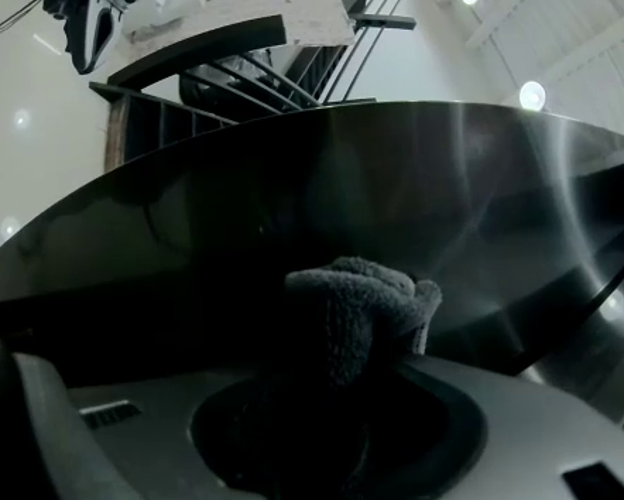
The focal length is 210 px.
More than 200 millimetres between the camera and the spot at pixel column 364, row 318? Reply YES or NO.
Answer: NO
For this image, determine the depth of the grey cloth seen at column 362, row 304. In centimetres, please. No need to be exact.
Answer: 8 centimetres
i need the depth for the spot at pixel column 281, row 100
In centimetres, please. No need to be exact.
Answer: 171 centimetres
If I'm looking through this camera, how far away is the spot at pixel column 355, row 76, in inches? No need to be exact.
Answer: 78 inches
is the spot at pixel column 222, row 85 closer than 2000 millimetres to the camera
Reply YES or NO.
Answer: YES
